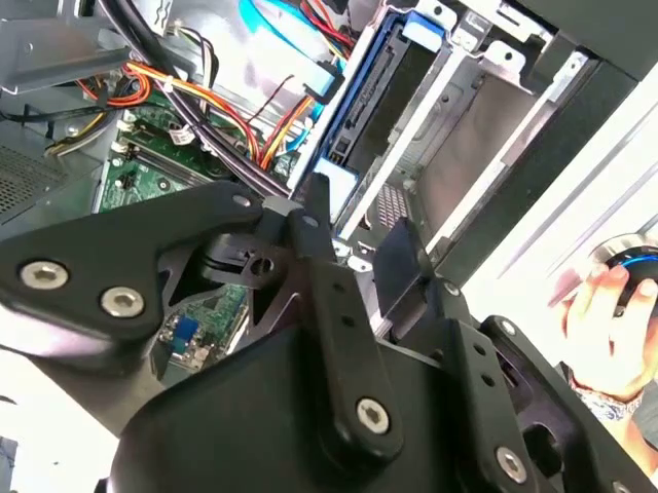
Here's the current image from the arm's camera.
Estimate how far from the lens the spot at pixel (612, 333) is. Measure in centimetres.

The depth is 36.0 cm.

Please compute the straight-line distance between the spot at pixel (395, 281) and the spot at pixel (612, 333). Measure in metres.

Approximately 0.328 m.

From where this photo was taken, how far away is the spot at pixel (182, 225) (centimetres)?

Depth: 9.0 cm.

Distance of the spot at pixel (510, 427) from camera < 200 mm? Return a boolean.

true

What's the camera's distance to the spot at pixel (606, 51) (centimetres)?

Looks like 15.3 cm.

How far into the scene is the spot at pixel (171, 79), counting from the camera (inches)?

Close to 9.4 in.

